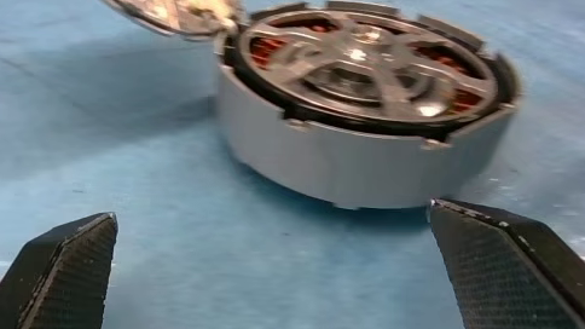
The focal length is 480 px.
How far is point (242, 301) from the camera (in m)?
0.121
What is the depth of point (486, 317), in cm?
8.2
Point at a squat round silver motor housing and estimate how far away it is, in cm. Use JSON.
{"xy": [381, 109], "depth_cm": 13.0}
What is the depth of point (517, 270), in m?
0.072
